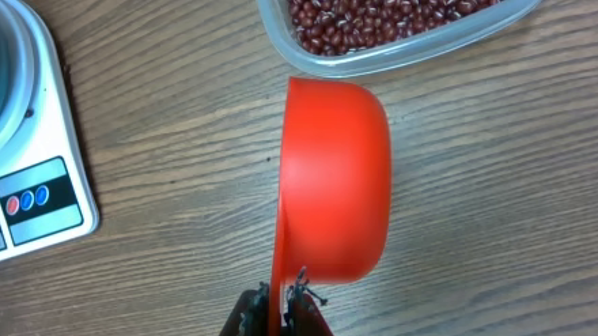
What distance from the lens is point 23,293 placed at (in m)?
0.357

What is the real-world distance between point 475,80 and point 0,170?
35.8cm

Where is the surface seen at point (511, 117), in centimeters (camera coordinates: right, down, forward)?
(13.7, -3.3, 28.6)

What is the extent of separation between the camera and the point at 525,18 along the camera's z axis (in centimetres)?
28.5

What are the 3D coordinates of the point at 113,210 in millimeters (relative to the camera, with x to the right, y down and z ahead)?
(-145, 33, 342)

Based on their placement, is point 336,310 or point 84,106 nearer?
point 336,310

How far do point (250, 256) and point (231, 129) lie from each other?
9.3 cm

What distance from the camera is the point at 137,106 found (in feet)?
1.114

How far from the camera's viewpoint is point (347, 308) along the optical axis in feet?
1.001

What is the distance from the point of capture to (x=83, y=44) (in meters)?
0.350

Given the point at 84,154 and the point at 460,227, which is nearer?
the point at 460,227

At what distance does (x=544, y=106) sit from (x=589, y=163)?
0.044 meters

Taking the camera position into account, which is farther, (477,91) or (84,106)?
(84,106)

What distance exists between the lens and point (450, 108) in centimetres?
29.4

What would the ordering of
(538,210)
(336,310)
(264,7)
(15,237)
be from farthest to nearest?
1. (15,237)
2. (336,310)
3. (538,210)
4. (264,7)

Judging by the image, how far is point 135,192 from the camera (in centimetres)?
33.8

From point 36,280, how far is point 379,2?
33.8cm

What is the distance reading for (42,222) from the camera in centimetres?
33.5

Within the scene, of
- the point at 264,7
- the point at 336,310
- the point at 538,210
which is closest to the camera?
the point at 264,7

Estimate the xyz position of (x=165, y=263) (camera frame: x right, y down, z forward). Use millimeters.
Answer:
(-101, 72, 332)

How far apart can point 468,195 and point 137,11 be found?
0.923ft

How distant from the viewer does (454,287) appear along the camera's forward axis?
0.292 metres

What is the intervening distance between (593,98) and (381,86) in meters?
0.131
